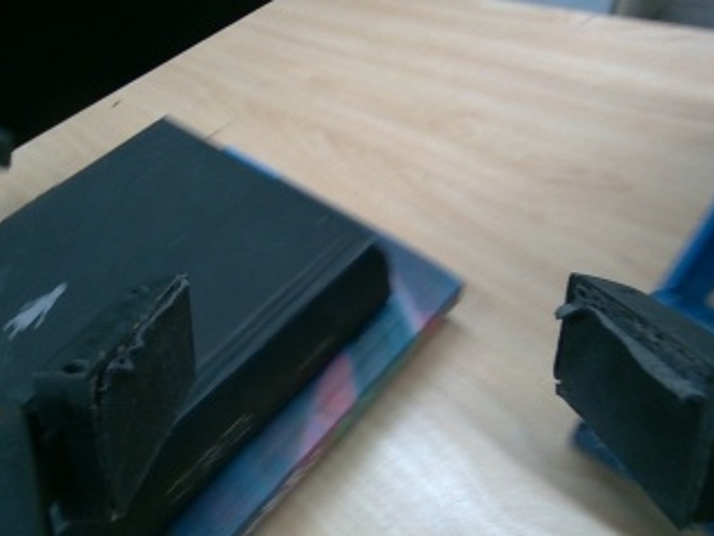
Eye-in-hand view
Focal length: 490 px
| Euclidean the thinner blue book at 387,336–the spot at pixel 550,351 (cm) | 7.5 |
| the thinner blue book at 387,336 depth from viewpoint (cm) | 19.6 |
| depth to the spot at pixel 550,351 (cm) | 21.5 |
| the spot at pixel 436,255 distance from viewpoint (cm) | 25.9 |
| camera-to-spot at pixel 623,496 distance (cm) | 17.6 |
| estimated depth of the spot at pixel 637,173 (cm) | 27.8 |
